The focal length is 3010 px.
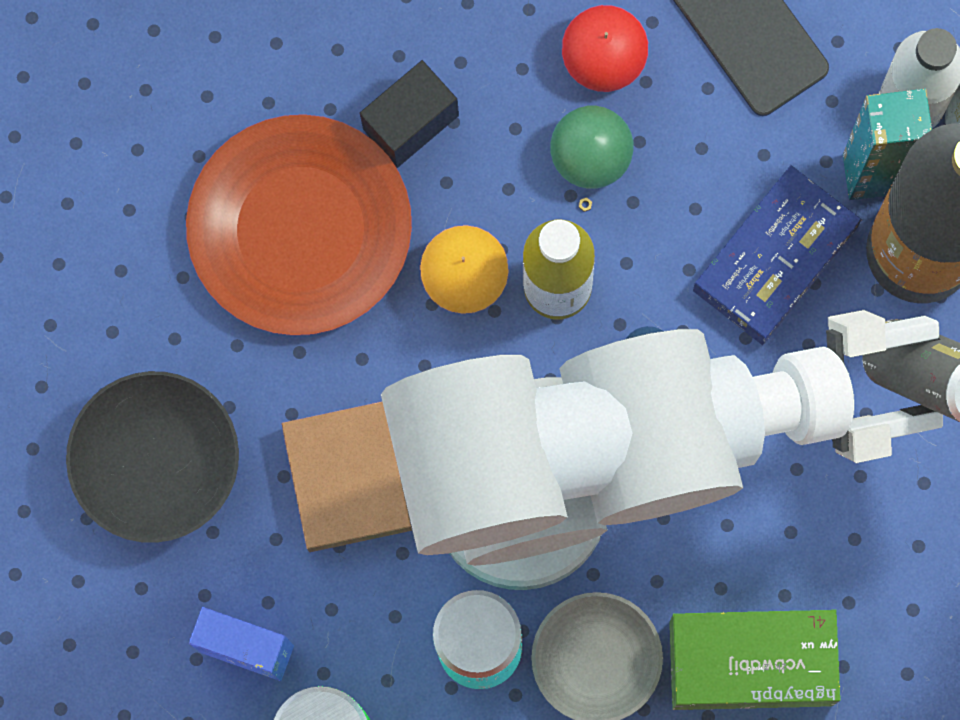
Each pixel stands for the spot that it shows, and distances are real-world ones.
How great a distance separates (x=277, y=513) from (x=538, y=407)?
38.5cm

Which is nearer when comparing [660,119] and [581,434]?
[581,434]

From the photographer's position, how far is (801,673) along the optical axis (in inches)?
90.58

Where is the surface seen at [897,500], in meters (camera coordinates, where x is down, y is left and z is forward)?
(0.112, -0.331, 2.390)

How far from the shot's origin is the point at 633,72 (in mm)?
2411

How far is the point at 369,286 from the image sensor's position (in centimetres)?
241.3

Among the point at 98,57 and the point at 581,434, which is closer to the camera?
the point at 581,434

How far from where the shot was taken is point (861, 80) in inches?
96.54

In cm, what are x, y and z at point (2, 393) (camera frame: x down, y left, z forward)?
(2.7, 38.4, 241.9)

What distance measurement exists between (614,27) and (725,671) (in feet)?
1.702

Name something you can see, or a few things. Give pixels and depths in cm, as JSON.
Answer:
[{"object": "ball", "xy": [591, 147], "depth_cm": 237.9}, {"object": "box", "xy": [241, 644], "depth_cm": 229.2}]

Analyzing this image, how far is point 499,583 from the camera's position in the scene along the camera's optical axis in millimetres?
2352

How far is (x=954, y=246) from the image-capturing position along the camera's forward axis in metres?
2.210

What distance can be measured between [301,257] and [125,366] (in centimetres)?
16.6

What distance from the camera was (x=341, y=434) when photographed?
2.381 metres

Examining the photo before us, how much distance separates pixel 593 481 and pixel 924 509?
40.2cm

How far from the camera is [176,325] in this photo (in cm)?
242.6
